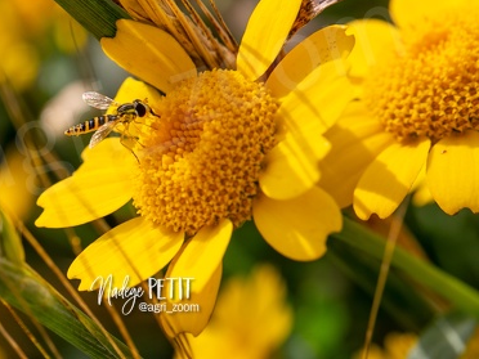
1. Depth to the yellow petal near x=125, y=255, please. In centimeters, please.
Depth: 15.0cm.
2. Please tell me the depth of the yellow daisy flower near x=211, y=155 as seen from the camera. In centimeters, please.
15.2cm, roughly.
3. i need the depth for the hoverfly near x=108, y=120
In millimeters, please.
Maybe 162mm.
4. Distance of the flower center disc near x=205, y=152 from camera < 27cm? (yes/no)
yes
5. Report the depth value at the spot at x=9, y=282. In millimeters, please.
I'd say 142mm.
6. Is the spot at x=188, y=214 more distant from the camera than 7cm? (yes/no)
yes
